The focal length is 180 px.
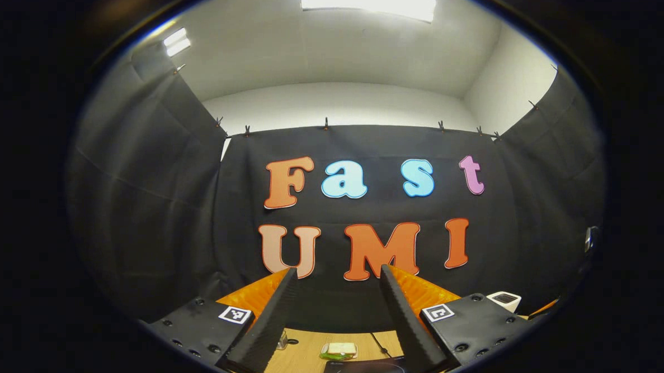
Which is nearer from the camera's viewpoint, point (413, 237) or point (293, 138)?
point (413, 237)

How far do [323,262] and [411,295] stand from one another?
660 mm

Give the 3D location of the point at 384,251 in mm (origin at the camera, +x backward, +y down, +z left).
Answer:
(-653, 297, -208)

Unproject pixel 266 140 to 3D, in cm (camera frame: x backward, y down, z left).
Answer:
(-94.8, -29.6, 37.6)

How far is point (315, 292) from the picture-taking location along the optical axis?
24.94 inches

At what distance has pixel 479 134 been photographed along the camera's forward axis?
789 mm

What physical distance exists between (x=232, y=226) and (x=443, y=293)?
905 mm

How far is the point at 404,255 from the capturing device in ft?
2.077

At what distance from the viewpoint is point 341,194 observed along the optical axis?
2.523ft

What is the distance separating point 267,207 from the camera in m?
0.792

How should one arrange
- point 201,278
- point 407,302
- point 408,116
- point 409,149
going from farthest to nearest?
point 408,116
point 409,149
point 201,278
point 407,302

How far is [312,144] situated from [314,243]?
550 mm

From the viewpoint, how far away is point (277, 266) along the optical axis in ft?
2.243

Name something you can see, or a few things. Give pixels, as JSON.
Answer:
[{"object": "cooktop", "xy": [368, 372]}]

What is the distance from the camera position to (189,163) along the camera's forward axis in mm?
651

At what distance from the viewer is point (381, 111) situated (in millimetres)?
1574

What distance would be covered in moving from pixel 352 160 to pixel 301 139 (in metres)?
0.311

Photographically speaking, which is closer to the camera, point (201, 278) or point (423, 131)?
point (201, 278)
